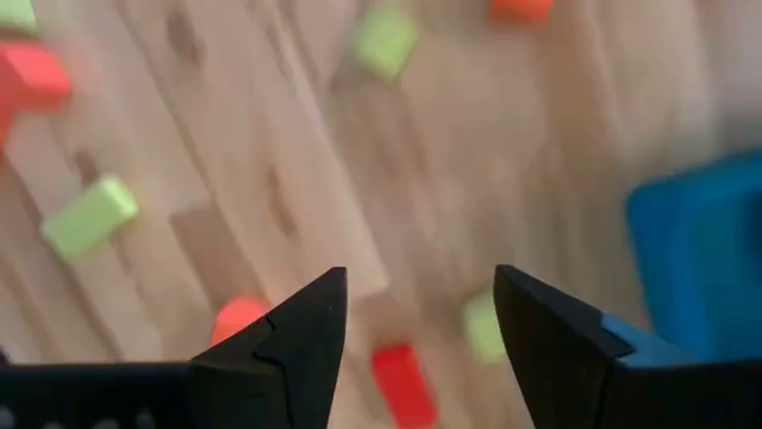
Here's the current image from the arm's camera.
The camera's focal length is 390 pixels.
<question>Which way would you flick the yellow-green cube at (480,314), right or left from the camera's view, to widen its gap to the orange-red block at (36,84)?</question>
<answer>right</answer>
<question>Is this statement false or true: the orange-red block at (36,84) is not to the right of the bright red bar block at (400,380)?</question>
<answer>true</answer>
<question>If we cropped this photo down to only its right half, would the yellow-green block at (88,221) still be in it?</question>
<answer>no</answer>
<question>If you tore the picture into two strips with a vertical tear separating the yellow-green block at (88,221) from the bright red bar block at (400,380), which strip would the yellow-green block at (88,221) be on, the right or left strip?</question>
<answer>left</answer>
